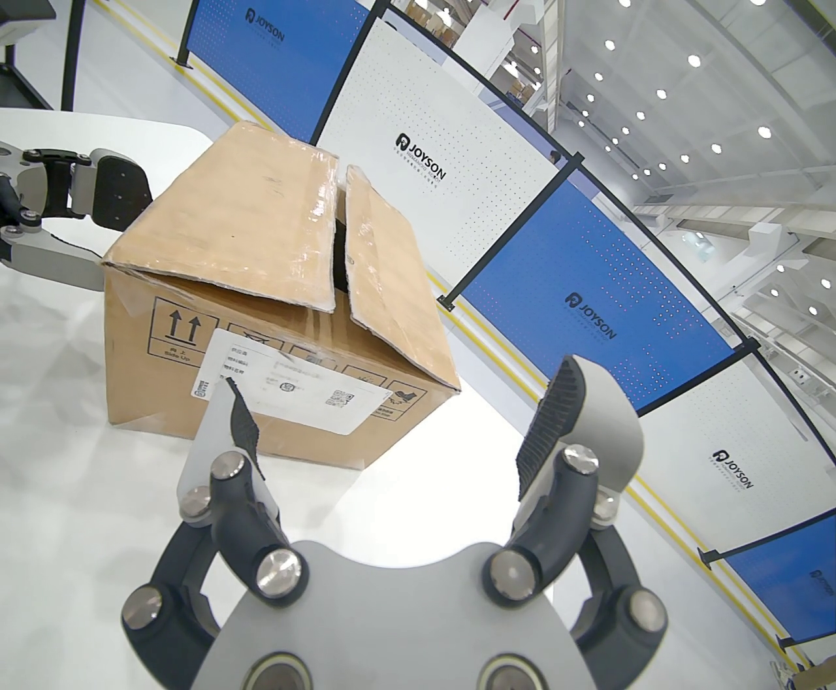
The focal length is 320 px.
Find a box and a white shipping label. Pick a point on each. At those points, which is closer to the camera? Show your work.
Box: pixel (236, 250), depth: about 21.1 cm
White shipping label: pixel (277, 384), depth: about 24.3 cm
Depths: 21.1 < 24.3
Closer to the camera: box
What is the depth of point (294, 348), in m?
0.220
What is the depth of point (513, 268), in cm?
208.2
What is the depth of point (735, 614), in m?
2.106
